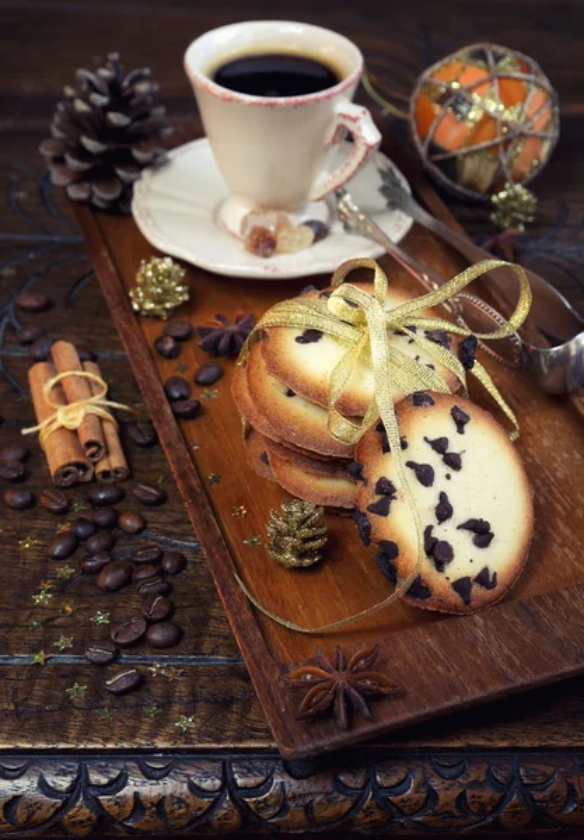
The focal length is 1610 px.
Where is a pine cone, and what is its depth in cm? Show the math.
Location: (105, 135)
Endpoints: (83, 200), (118, 55)
Apparent size = sqrt((118 - 83)**2 + (200 - 55)**2) = 149 px
Real size ~ 6.6 cm
Depth = focal length * real size / apparent size = 1610 * 6.6 / 149 = 71.3 cm
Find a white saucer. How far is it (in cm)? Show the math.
Location: (213, 249)
Endpoints: (132, 205), (404, 235)
Apparent size = sqrt((404 - 132)**2 + (235 - 205)**2) = 274 px
Real size ~ 11.8 cm
Depth = focal length * real size / apparent size = 1610 * 11.8 / 274 = 69.3 cm
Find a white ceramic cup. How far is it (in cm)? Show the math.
Location: (280, 125)
Endpoints: (249, 21), (300, 212)
Apparent size = sqrt((300 - 249)**2 + (212 - 21)**2) = 198 px
Real size ~ 8.2 cm
Depth = focal length * real size / apparent size = 1610 * 8.2 / 198 = 66.7 cm
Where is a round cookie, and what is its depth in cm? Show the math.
Location: (447, 503)
Endpoints: (419, 394), (472, 612)
Apparent size = sqrt((472 - 419)**2 + (612 - 394)**2) = 224 px
Real size ~ 7.6 cm
Depth = focal length * real size / apparent size = 1610 * 7.6 / 224 = 54.6 cm
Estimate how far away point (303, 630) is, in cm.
53.8
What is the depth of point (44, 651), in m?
0.552
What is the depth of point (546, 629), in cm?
53.5
